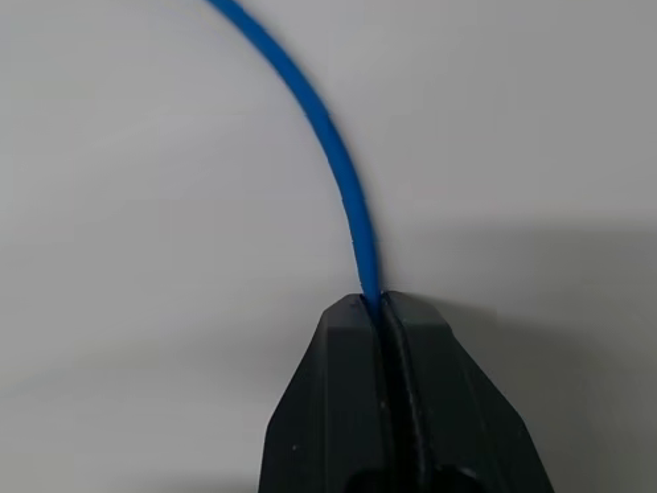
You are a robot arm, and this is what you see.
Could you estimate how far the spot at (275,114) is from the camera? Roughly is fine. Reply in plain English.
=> It's 4 in away.
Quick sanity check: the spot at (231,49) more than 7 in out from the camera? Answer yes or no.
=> No
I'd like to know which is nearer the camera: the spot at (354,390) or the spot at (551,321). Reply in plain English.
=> the spot at (354,390)
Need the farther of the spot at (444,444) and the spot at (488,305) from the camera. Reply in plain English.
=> The spot at (488,305) is further away.
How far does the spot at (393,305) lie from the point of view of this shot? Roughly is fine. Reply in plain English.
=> Around 3 in.
